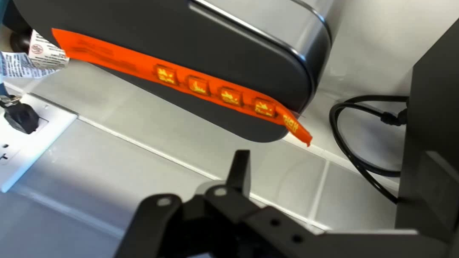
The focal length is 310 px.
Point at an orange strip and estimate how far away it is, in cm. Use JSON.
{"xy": [182, 80], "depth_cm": 23.7}
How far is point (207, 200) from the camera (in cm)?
11.0
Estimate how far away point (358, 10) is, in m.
0.392
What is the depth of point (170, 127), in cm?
41.4
